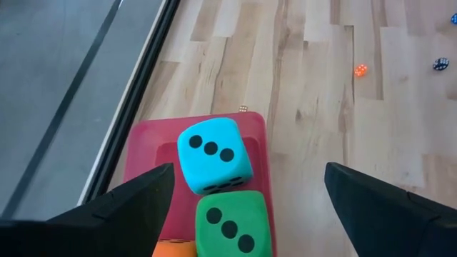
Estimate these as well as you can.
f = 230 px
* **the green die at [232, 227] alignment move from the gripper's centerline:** Left by 0.008 m and down by 0.122 m
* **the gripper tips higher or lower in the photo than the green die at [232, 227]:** Higher
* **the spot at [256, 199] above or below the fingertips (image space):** Below
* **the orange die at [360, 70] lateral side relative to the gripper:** Right
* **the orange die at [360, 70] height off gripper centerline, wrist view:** Up by 0.020 m
